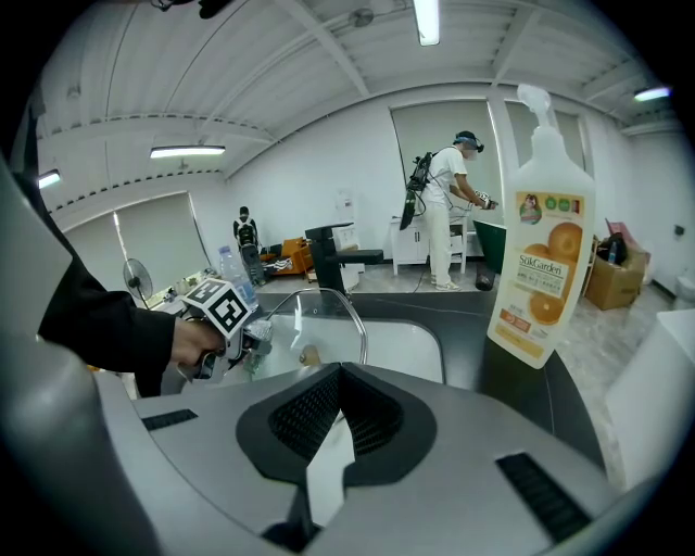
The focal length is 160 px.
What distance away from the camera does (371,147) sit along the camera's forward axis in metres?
2.11

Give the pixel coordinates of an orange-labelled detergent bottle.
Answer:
[541, 261]

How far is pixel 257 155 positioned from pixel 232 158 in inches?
25.03

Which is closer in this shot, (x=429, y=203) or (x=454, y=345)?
(x=454, y=345)

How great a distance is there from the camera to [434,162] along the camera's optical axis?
1.25 m

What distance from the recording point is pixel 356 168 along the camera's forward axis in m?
2.32

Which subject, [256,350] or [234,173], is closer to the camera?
[256,350]

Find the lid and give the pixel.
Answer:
(345, 310)

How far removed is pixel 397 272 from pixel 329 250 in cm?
220.7

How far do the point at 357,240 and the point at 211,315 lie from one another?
2.42 metres

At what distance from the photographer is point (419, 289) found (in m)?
1.83

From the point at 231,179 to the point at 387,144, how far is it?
12.013 feet

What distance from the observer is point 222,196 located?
10.632 feet

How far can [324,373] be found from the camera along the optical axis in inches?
3.52

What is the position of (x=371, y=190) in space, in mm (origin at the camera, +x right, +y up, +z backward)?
(449, 1463, -2389)

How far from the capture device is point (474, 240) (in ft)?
6.72

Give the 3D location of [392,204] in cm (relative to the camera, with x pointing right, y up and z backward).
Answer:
(76.7, 121.9, -237.2)

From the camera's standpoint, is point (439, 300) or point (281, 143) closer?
point (439, 300)

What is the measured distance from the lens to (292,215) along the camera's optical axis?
304.0cm
